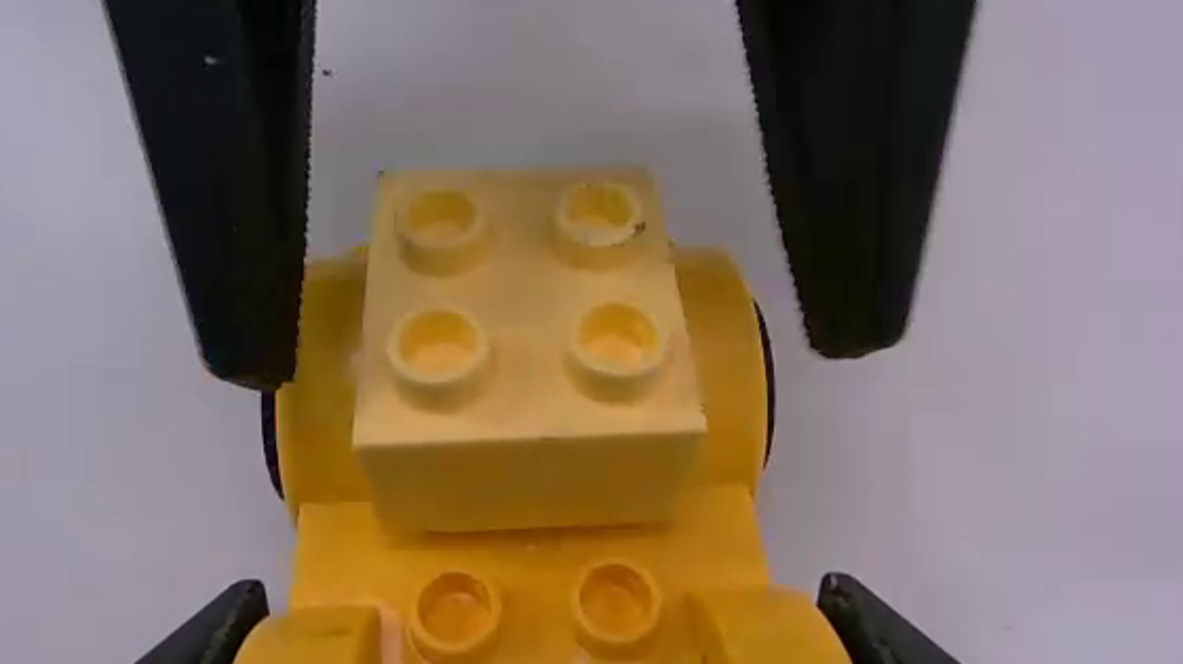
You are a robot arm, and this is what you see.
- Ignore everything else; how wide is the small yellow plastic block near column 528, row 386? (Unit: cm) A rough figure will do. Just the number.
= 3
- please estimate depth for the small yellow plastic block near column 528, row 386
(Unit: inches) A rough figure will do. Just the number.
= 3
